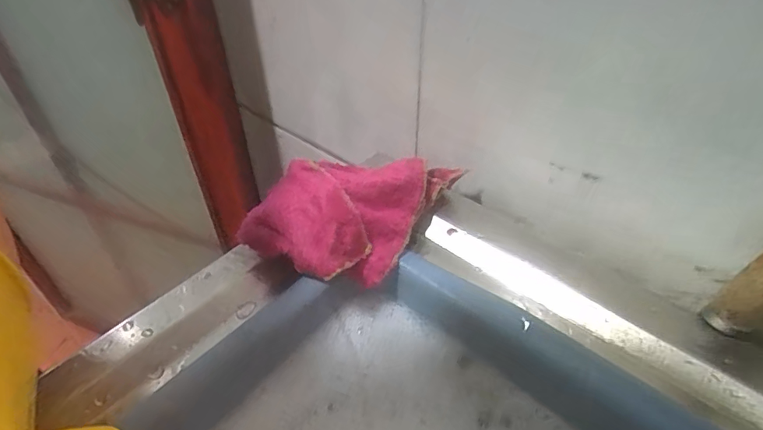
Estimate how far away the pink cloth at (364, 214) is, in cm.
33.5
